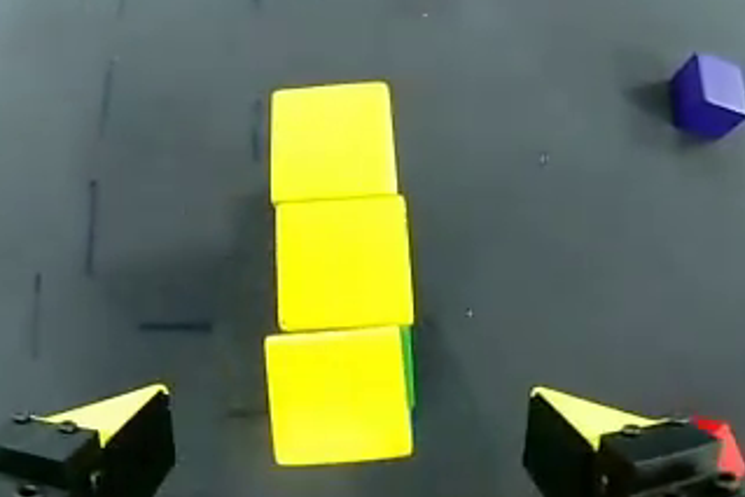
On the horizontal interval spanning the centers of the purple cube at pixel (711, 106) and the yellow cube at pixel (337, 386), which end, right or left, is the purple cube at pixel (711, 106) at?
Right.
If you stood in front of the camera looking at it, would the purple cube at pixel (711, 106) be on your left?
Yes.
